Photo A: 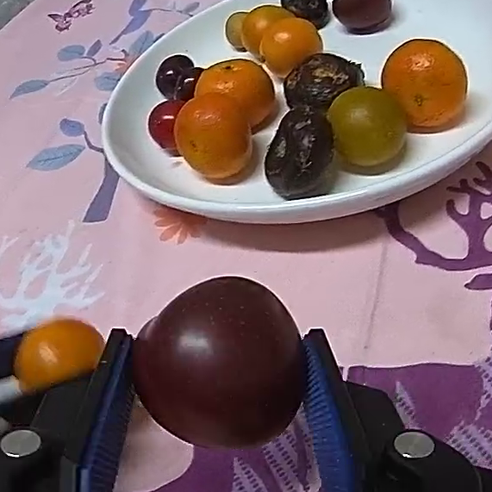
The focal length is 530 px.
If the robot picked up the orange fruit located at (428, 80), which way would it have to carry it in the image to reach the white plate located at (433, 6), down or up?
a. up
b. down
a
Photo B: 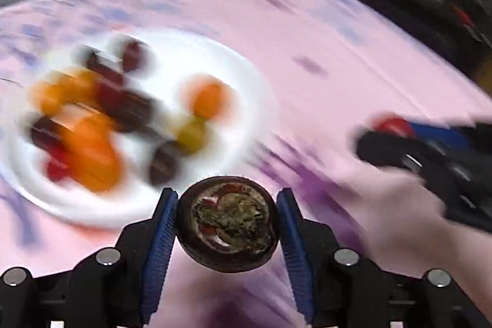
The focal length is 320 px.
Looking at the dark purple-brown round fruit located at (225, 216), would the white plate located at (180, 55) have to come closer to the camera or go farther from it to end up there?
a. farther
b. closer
b
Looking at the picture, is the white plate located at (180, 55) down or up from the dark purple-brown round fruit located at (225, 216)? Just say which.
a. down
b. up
b
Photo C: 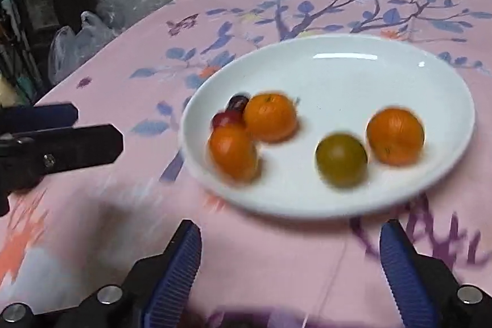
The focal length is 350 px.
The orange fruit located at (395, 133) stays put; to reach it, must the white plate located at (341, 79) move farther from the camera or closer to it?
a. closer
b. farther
a
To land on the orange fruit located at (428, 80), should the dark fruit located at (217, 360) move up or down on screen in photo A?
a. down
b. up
b
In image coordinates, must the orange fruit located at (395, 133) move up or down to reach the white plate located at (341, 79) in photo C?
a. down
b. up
b
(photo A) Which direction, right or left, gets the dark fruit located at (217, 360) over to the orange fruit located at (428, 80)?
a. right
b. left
a
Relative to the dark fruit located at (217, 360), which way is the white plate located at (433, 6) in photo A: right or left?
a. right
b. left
a
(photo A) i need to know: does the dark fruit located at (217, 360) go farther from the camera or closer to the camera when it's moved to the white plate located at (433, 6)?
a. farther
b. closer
a
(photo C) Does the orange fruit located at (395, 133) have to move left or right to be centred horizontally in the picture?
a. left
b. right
a
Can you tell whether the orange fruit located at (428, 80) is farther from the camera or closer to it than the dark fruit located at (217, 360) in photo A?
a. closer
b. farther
b
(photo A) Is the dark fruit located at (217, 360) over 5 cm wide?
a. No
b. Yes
a
